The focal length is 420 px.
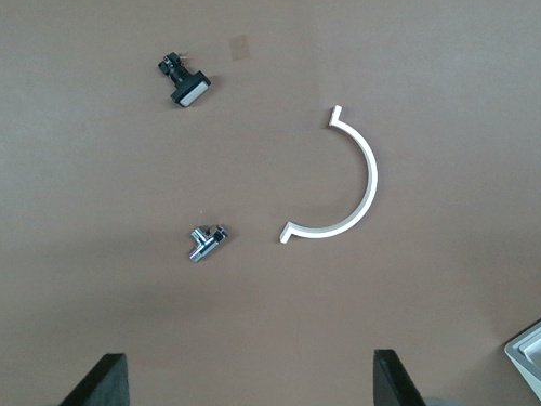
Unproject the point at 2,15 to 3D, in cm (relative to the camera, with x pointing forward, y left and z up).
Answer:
(54.3, 34.5, 24.1)

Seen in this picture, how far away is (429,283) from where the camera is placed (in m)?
0.59

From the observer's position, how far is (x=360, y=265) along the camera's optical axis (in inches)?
22.99

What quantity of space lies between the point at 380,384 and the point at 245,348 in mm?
493

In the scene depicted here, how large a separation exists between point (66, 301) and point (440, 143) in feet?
1.85

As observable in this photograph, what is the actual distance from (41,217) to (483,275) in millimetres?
621

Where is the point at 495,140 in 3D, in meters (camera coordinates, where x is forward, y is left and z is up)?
(0.558, -0.304, 0.085)

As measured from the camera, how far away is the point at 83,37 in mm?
546

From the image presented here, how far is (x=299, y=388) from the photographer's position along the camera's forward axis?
0.61m

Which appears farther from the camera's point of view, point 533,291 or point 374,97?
point 533,291

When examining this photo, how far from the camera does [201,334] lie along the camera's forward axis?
0.60 metres

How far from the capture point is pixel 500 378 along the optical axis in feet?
1.99

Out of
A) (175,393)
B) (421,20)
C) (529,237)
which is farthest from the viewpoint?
(175,393)

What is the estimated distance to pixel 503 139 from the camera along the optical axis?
21.95 inches

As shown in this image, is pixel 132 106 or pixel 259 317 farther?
pixel 259 317

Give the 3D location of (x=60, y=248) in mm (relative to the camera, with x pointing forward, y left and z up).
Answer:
(586, 292, -63)

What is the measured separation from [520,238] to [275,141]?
36.9 centimetres

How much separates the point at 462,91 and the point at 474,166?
102 millimetres

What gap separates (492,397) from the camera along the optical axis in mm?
611

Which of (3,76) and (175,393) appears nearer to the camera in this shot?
(3,76)

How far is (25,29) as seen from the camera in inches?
21.47

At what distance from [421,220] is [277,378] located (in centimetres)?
30.7

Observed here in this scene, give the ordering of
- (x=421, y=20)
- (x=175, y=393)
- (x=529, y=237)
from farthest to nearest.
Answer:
(x=175, y=393) → (x=529, y=237) → (x=421, y=20)
